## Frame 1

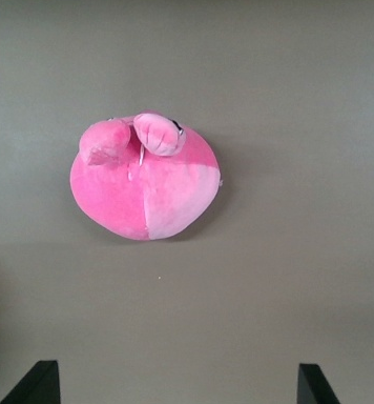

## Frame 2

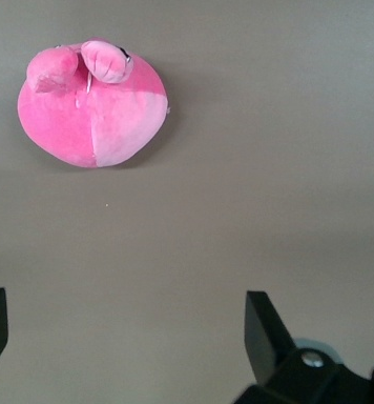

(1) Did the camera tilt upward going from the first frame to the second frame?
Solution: no
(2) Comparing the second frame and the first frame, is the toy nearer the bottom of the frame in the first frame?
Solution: yes
